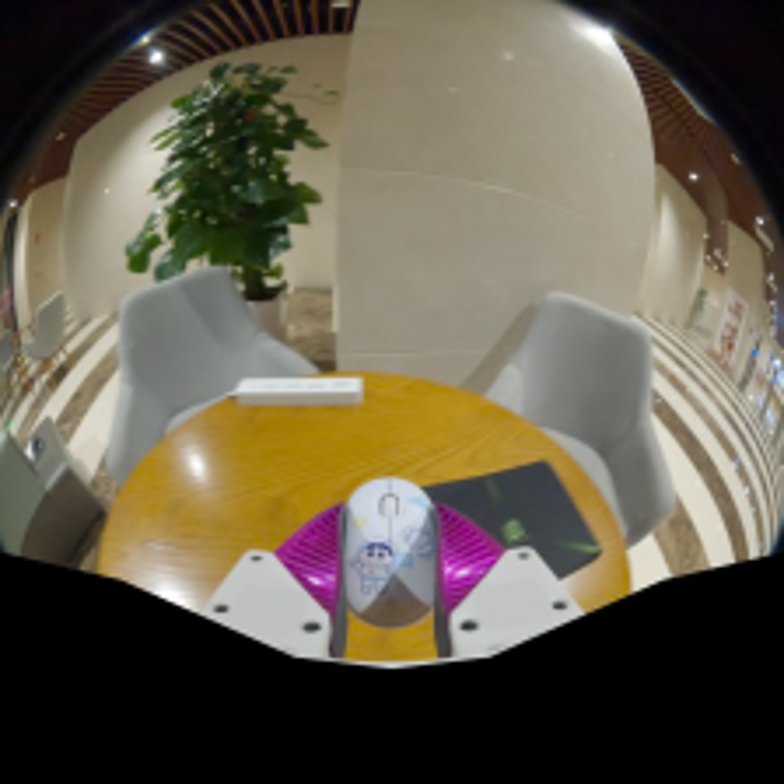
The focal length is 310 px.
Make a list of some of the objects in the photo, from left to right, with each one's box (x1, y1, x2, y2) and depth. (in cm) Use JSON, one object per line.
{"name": "gray chair", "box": [105, 270, 318, 483], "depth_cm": 89.9}
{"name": "white power strip", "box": [231, 378, 364, 406], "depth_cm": 52.1}
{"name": "black mouse pad", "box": [424, 462, 602, 578], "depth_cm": 38.9}
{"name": "gray chair", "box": [486, 290, 676, 546], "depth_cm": 90.2}

